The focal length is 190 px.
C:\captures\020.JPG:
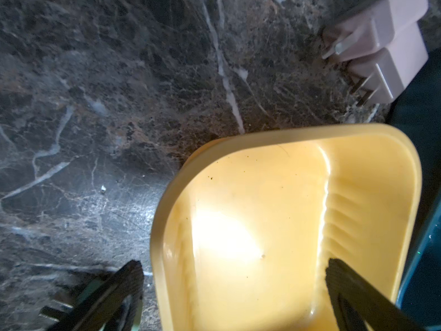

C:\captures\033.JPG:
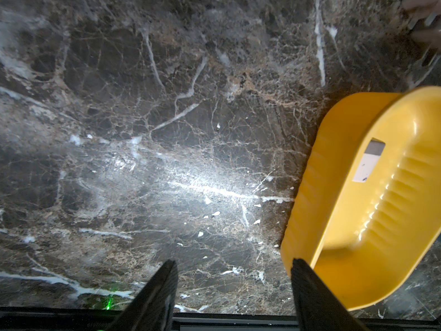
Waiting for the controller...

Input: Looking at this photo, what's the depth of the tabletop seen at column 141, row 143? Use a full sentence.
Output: The image puts the tabletop seen at column 141, row 143 at a depth of 16.7 cm.
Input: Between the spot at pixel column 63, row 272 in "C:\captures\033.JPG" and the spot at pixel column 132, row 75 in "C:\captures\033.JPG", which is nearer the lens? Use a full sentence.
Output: Out of the spot at pixel column 132, row 75 in "C:\captures\033.JPG" and the spot at pixel column 63, row 272 in "C:\captures\033.JPG", closest to the camera is the spot at pixel column 132, row 75 in "C:\captures\033.JPG".
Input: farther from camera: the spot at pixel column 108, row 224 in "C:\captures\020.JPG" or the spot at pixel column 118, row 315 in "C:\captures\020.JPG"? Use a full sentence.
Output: Comparing how far the spot at pixel column 108, row 224 in "C:\captures\020.JPG" and the spot at pixel column 118, row 315 in "C:\captures\020.JPG" are from the camera, the farther is the spot at pixel column 108, row 224 in "C:\captures\020.JPG".
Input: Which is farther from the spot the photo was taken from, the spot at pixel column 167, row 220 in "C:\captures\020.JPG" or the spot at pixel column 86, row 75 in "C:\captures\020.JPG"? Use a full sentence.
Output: Of the spot at pixel column 167, row 220 in "C:\captures\020.JPG" and the spot at pixel column 86, row 75 in "C:\captures\020.JPG", the camera is farther from the spot at pixel column 86, row 75 in "C:\captures\020.JPG".
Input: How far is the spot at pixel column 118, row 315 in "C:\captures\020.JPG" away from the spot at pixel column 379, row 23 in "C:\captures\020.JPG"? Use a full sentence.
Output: The distance from the spot at pixel column 118, row 315 in "C:\captures\020.JPG" to the spot at pixel column 379, row 23 in "C:\captures\020.JPG" is 19.7 cm.
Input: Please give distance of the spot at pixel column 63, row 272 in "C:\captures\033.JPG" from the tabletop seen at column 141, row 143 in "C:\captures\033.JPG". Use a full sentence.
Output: Measured point to point, the spot at pixel column 63, row 272 in "C:\captures\033.JPG" and the tabletop seen at column 141, row 143 in "C:\captures\033.JPG" are 15.8 cm apart.
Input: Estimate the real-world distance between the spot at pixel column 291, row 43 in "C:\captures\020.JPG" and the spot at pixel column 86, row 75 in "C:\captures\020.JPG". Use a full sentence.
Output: The actual distance between the spot at pixel column 291, row 43 in "C:\captures\020.JPG" and the spot at pixel column 86, row 75 in "C:\captures\020.JPG" is close to 14.1 cm.
